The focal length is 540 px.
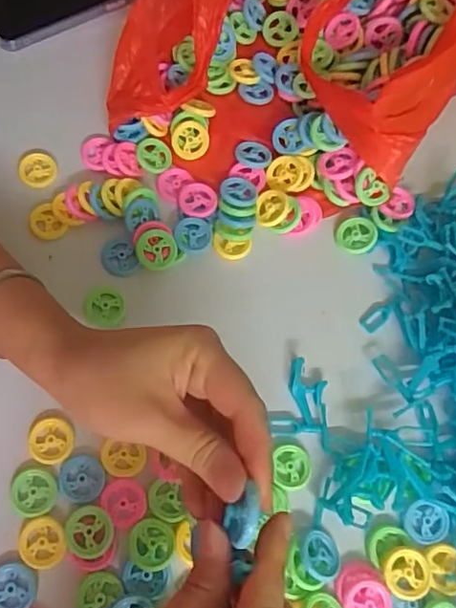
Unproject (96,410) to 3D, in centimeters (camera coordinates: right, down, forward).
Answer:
(-6.5, 5.2, 25.8)

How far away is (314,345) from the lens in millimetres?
402

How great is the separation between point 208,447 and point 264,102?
0.32m

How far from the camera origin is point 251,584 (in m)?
0.22

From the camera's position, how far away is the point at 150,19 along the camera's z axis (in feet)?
1.34

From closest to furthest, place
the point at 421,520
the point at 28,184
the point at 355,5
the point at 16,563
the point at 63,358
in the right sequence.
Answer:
1. the point at 63,358
2. the point at 16,563
3. the point at 421,520
4. the point at 28,184
5. the point at 355,5

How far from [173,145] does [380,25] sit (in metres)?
0.19

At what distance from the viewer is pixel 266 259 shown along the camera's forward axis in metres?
0.42

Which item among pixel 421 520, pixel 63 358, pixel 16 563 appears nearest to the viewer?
pixel 63 358

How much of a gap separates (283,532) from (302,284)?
0.691 ft

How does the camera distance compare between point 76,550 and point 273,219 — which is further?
point 273,219

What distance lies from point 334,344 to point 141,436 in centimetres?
19.4

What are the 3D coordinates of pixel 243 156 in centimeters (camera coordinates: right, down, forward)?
(1.0, -11.8, 44.0)

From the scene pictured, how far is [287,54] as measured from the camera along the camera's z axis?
48.2 centimetres

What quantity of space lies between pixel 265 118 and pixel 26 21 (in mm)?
232

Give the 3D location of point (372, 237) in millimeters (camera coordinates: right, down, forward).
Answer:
(107, -50, 429)

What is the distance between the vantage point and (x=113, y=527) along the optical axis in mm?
331

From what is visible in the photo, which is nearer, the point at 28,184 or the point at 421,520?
the point at 421,520

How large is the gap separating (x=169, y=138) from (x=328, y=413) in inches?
9.60

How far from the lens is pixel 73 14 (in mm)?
461

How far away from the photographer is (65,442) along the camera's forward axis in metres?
0.35

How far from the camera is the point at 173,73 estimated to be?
0.44 metres
